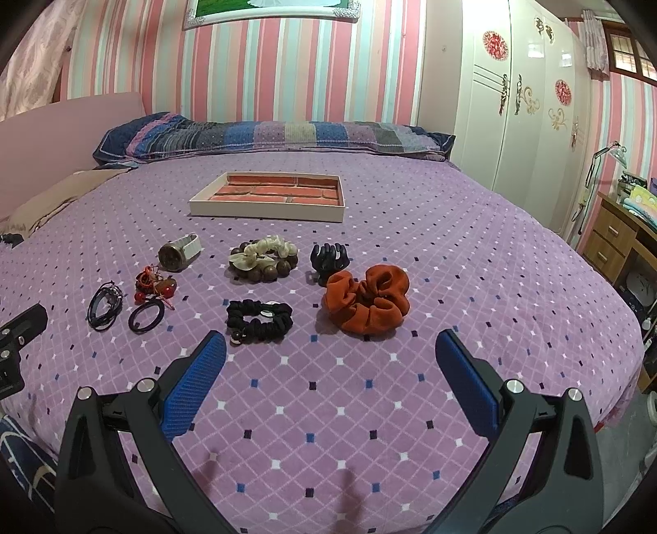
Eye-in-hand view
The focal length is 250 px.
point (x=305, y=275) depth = 13 inches
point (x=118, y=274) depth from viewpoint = 12 inches
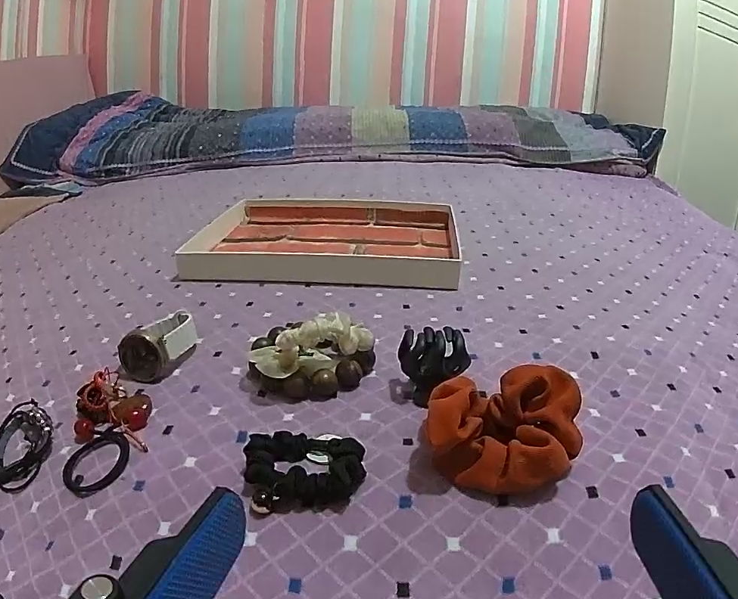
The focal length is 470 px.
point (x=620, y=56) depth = 58 inches
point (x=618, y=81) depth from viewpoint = 59 inches
